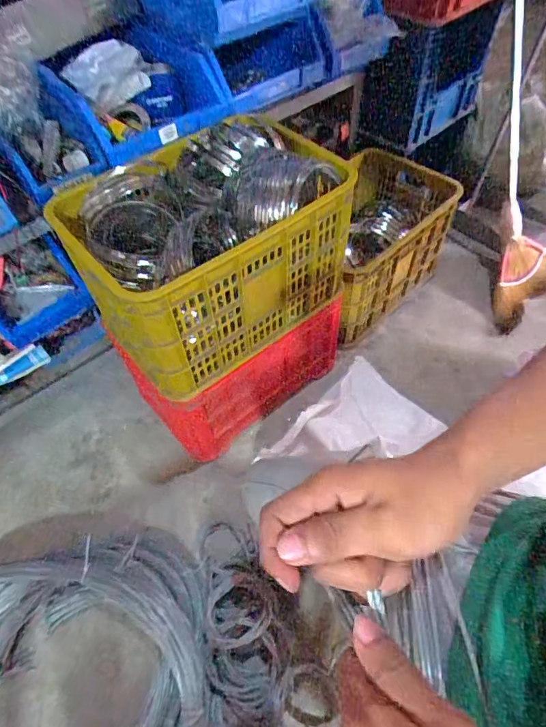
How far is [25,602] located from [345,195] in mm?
1055

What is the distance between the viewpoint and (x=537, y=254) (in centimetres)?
150.7

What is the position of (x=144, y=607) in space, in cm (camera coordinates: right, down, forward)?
(-25.9, 49.1, 91.4)

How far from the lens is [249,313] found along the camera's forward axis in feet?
3.065

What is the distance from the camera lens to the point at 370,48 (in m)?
1.150

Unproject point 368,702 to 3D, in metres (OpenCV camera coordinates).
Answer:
(0.047, 0.166, 0.222)

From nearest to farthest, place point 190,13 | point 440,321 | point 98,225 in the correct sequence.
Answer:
point 98,225 → point 190,13 → point 440,321

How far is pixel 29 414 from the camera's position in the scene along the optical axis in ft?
4.116

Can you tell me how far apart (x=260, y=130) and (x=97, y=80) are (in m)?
0.354

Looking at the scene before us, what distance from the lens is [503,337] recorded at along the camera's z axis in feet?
4.717

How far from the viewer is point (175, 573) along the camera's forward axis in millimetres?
1012

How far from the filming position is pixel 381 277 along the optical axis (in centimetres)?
125.9

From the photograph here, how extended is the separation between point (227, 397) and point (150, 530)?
14.73 inches

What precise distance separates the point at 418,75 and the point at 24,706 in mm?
1851

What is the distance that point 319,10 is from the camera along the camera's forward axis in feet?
3.223

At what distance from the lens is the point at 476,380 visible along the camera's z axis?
4.452ft

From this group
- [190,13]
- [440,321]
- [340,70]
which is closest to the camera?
[190,13]

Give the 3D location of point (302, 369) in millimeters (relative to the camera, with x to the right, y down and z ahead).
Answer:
(81, 18, 1266)

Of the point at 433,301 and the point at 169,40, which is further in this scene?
the point at 433,301

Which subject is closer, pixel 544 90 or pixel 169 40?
pixel 169 40

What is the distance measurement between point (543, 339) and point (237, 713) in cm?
130.1

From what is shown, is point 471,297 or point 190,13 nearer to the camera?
point 190,13

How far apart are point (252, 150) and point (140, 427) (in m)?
0.819
